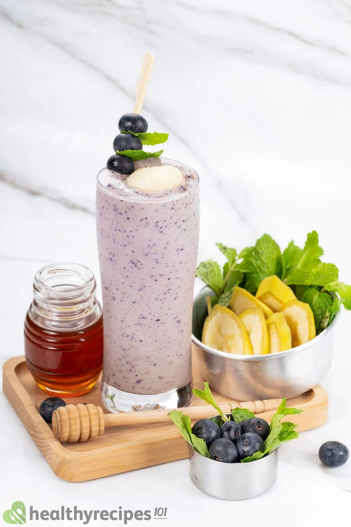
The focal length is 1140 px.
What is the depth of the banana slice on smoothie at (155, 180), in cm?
66.1
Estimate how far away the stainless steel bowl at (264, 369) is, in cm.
71.2
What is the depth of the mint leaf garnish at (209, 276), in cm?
77.8
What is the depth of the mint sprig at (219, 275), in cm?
78.1
